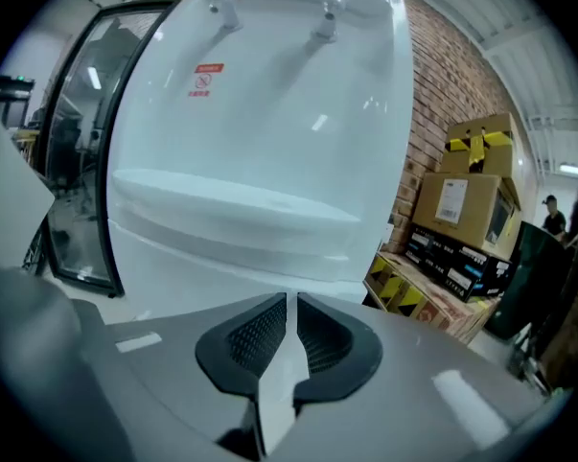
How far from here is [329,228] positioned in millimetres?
106

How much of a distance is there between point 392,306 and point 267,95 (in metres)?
0.554

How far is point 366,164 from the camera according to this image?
0.105 metres

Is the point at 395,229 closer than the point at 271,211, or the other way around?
the point at 271,211

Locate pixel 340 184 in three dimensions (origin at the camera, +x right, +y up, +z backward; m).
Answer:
(0.044, 0.040, -0.116)

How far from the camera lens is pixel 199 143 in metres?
0.112

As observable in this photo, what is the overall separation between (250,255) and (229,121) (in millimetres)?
122

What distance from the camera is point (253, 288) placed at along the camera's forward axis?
0.398 ft

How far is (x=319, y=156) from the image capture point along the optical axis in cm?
11.4

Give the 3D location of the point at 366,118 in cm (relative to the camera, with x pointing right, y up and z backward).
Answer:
(6.8, 9.7, -9.6)

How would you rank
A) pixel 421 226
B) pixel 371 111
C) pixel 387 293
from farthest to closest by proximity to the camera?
pixel 421 226
pixel 387 293
pixel 371 111

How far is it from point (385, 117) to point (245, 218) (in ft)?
0.469

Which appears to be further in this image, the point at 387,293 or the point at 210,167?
the point at 387,293

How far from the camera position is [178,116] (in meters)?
0.101

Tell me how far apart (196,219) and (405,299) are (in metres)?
0.503

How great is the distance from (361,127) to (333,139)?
28 mm

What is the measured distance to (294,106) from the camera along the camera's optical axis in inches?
4.05

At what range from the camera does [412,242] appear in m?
0.537

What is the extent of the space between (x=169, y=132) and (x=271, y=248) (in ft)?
0.526

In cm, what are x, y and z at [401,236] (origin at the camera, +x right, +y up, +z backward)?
(51.3, -2.9, -56.4)

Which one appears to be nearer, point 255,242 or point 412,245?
point 255,242

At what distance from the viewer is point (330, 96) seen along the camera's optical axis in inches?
3.82

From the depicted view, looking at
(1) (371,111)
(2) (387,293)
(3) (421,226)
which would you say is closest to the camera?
(1) (371,111)
